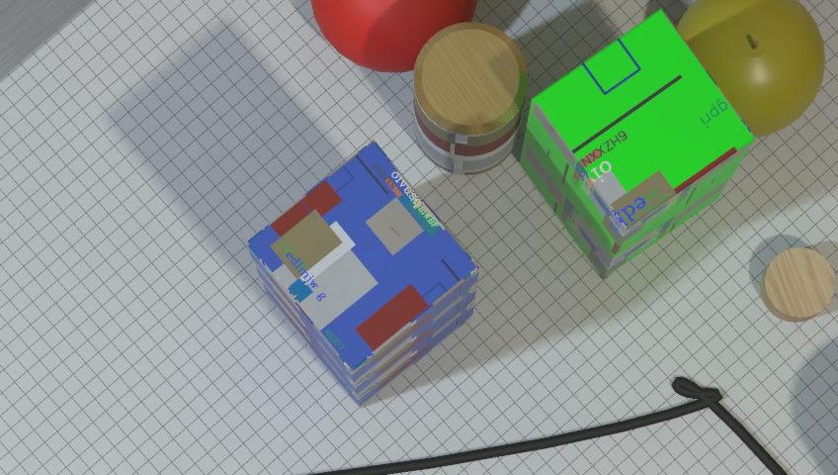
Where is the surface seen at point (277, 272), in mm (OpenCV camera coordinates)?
(-62, 15, 1441)

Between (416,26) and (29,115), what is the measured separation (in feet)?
0.68

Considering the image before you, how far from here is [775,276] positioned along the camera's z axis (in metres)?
1.62

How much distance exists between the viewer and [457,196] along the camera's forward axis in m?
1.65

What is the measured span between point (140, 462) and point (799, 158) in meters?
0.36

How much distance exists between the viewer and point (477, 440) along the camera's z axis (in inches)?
64.51

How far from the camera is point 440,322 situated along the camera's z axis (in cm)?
153.9

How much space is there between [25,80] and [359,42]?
7.05 inches

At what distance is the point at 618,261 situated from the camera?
5.261 feet

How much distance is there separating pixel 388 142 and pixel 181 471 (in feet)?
0.64

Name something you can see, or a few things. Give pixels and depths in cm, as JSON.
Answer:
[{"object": "can", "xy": [468, 97], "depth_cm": 152.5}]

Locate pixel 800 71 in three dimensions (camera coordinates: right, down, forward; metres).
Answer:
(0.184, -0.080, 1.599)

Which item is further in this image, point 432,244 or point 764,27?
point 764,27

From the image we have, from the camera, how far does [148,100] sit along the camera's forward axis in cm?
166.0

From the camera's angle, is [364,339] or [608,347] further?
[608,347]

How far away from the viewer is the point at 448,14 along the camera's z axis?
1601 mm

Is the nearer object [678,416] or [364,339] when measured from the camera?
[364,339]

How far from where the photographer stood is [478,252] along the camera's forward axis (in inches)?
64.98
